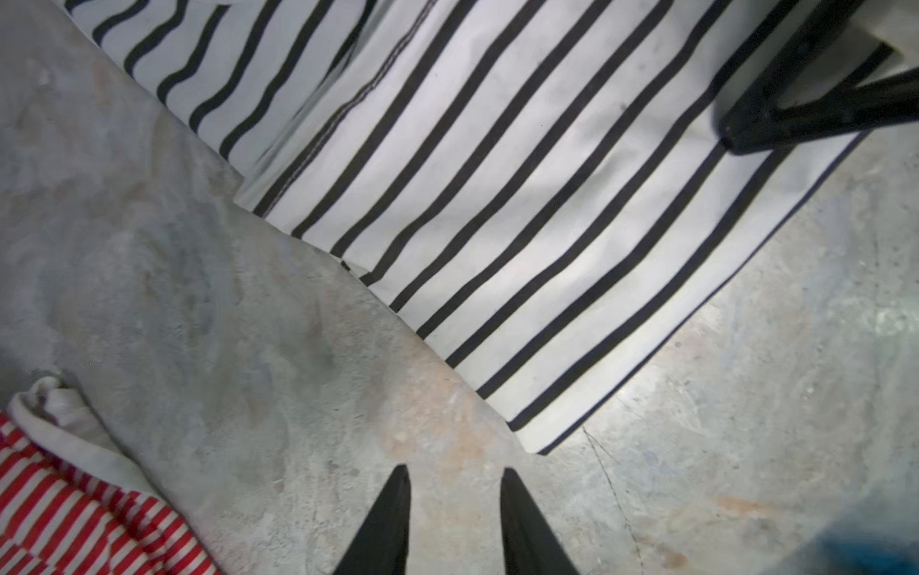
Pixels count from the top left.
planar TCP move to the striped cloth @ x=234, y=63: Left: 101 millimeters, up: 111 millimeters.
fingers to the striped cloth @ x=234, y=63 forward along the approach axis: 122 millimeters.
